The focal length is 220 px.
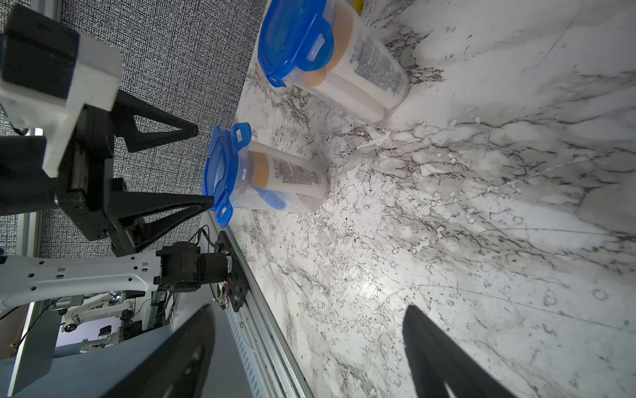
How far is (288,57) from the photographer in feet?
0.548

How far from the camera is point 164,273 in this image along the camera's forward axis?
428 millimetres

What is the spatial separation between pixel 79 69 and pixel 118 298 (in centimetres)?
142.5

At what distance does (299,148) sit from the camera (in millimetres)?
392

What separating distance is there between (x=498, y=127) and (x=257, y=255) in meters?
0.410

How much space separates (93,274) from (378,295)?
17.98 inches

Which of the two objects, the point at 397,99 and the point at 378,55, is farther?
the point at 397,99

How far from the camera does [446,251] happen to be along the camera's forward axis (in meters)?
0.199

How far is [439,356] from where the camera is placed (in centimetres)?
7.0

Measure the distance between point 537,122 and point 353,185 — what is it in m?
0.172

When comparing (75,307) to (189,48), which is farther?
(75,307)

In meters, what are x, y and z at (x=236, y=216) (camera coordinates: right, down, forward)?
(-0.182, 0.053, 0.551)

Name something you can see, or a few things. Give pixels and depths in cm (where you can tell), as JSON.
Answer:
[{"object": "tall clear plastic tub", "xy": [292, 182]}, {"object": "orange-brown cap", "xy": [261, 168], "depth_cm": 23.6}]

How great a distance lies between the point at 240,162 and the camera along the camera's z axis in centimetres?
21.8

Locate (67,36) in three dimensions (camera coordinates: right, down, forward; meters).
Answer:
(-0.134, -0.080, 0.122)

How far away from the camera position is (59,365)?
833mm

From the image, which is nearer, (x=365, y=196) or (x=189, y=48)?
(x=365, y=196)

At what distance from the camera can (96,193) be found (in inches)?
6.96
